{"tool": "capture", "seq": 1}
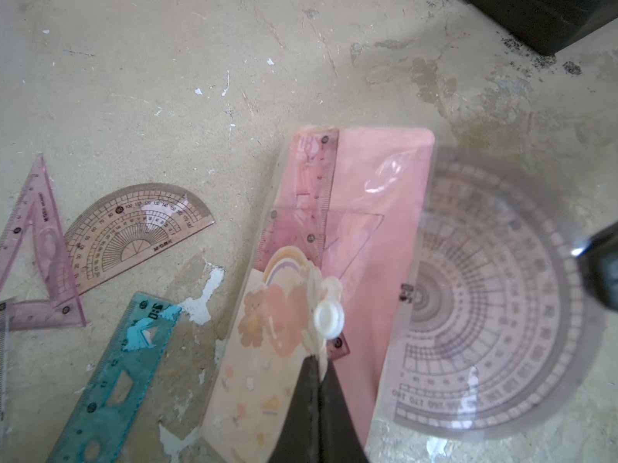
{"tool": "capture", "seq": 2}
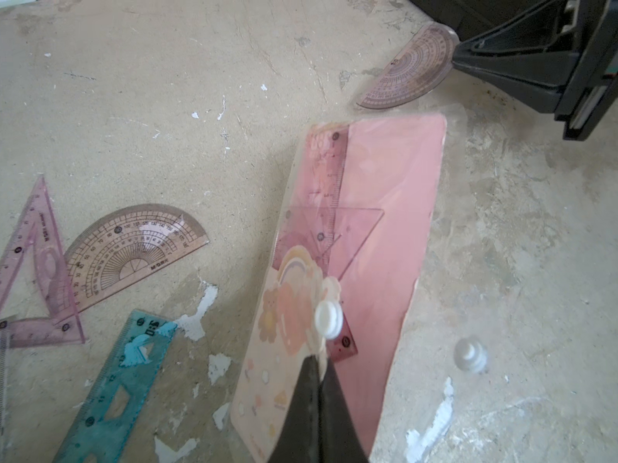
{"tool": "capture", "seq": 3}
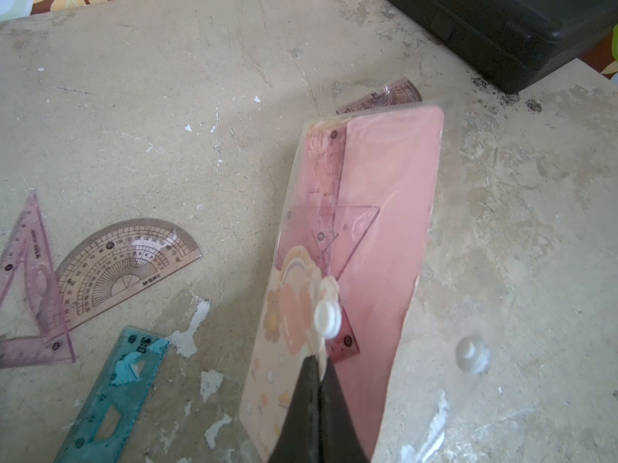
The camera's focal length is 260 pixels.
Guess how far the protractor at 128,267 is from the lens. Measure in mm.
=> about 185 millimeters
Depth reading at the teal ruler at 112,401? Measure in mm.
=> about 153 millimeters
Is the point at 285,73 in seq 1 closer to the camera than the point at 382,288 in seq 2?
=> nope
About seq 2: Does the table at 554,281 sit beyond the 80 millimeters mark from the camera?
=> yep
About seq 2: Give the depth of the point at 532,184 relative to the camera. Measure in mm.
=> about 228 millimeters
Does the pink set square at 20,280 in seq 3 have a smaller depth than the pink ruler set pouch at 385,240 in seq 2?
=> nope
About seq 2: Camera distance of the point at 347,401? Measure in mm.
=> about 99 millimeters
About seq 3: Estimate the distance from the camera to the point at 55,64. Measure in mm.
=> about 269 millimeters
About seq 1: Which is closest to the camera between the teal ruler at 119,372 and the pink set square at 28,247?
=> the teal ruler
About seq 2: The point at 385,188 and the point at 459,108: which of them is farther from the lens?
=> the point at 459,108
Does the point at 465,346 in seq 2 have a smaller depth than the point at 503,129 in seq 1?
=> yep
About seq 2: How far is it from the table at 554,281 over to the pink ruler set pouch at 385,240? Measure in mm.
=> about 182 millimeters
